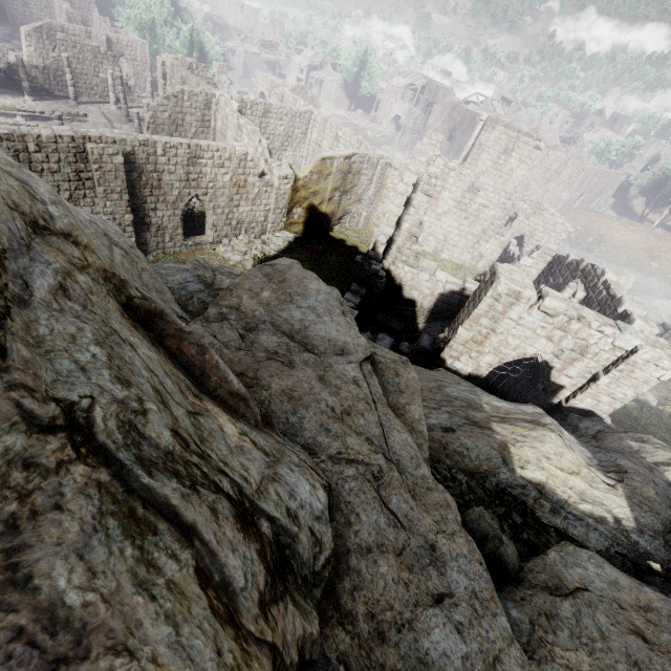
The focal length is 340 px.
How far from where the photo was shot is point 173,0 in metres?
58.1

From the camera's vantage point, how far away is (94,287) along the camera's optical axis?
2615mm

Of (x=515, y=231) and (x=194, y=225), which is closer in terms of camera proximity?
(x=194, y=225)

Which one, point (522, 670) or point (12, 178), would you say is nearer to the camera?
point (522, 670)

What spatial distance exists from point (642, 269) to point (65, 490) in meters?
64.3

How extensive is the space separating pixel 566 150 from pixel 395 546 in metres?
73.1

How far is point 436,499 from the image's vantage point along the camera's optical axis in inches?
130

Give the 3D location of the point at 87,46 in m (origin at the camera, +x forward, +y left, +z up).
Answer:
(33.19, 24.53, 28.57)

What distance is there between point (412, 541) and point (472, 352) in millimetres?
9976

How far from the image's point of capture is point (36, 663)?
0.85 metres

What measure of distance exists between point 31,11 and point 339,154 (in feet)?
205

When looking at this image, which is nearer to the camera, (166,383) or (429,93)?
(166,383)

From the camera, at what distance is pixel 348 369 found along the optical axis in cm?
420

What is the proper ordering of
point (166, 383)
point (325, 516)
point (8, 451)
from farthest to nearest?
point (325, 516)
point (166, 383)
point (8, 451)

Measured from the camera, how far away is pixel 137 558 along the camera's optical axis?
46.9 inches

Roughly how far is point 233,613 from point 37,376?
1.31 metres

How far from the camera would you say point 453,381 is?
8516 mm

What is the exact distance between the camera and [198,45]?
1935 inches

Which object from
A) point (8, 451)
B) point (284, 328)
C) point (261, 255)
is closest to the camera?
point (8, 451)

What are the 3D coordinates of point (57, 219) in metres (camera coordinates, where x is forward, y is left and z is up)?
(2.73, 2.27, 0.94)

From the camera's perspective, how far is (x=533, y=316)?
10734 mm

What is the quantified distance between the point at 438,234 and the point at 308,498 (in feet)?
97.3

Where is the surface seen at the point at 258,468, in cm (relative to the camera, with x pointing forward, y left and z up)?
(227, 52, -90)
